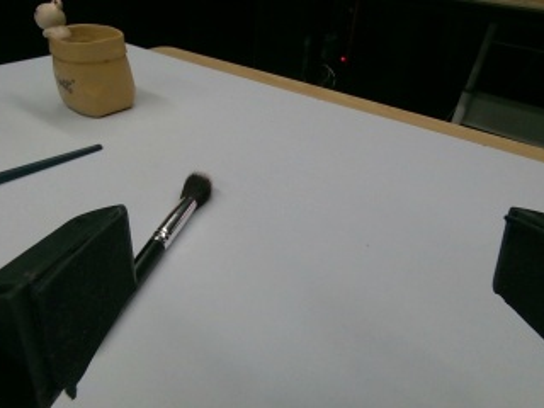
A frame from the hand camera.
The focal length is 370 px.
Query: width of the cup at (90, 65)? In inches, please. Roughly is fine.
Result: 3 in
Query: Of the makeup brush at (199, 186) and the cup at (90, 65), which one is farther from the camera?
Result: the cup
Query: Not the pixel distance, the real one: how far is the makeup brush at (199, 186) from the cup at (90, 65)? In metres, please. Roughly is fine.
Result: 0.20 m
